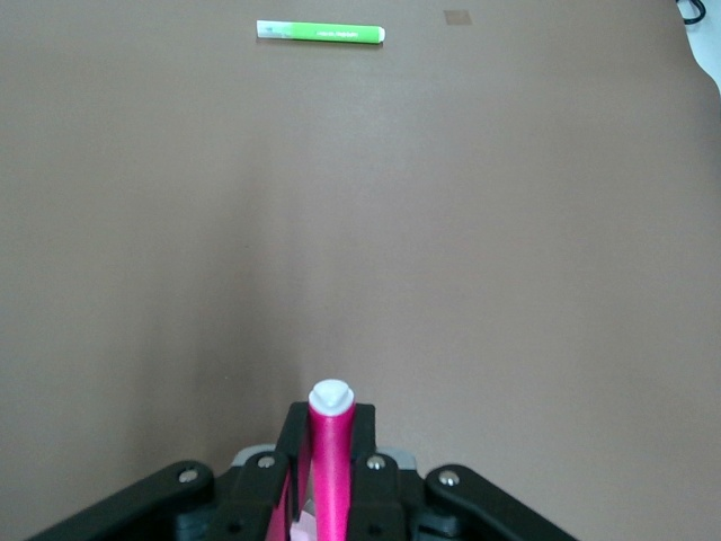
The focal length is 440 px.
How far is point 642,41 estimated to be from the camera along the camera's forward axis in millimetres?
503

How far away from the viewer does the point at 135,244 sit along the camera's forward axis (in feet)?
1.149

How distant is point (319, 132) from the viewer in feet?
1.339

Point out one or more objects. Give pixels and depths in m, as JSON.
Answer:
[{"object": "magenta pen", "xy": [331, 458], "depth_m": 0.145}]

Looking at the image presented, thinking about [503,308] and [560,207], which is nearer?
[503,308]

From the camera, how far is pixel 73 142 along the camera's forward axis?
0.378 m

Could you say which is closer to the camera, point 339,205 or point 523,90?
point 339,205

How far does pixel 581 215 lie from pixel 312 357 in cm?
28.0

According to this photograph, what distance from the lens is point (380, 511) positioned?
9.2 centimetres

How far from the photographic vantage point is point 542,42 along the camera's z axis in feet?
1.591

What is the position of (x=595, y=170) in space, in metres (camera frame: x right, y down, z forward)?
(0.229, -0.100, 0.427)

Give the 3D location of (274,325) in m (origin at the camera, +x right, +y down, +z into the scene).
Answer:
(-0.069, 0.041, 0.339)

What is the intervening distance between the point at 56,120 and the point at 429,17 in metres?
0.389

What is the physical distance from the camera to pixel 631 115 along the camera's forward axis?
1.504 feet

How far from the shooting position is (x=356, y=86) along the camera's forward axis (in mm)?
433

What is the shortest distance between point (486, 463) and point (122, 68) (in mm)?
472

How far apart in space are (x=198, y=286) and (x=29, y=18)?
331 millimetres

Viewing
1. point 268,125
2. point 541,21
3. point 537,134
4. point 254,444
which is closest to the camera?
point 254,444
